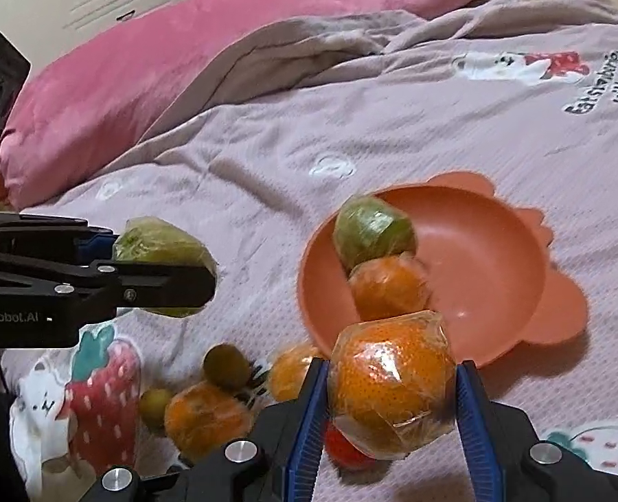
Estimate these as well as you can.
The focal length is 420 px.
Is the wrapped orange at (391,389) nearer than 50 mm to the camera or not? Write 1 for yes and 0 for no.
0
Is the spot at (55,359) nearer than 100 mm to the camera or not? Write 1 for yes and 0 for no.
0
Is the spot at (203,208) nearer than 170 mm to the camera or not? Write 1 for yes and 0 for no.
0
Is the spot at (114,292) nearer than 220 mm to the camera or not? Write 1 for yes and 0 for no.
1
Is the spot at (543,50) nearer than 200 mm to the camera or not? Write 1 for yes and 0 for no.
0
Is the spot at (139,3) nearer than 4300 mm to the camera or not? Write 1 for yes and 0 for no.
1
